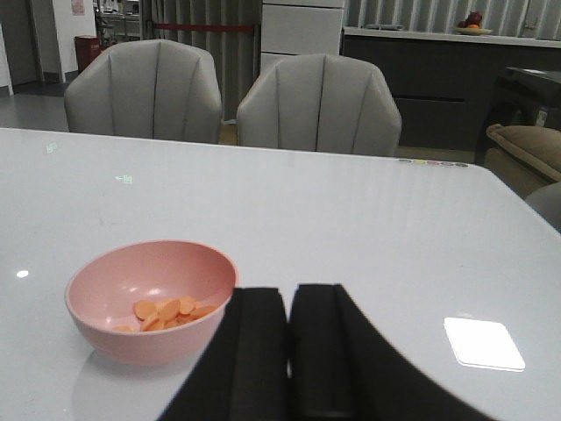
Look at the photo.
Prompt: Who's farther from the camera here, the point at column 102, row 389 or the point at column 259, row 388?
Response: the point at column 102, row 389

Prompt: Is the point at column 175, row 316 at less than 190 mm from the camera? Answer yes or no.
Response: no

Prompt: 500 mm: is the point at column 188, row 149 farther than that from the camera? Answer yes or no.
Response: yes

